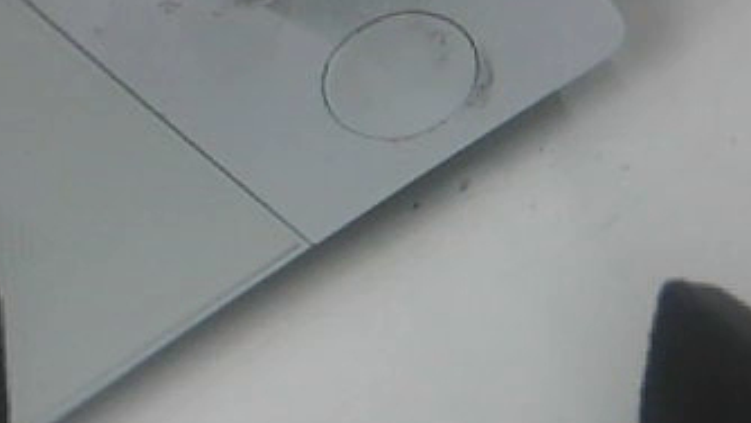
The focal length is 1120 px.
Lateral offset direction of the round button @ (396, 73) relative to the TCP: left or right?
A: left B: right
B
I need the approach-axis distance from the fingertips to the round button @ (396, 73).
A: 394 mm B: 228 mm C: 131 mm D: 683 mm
C
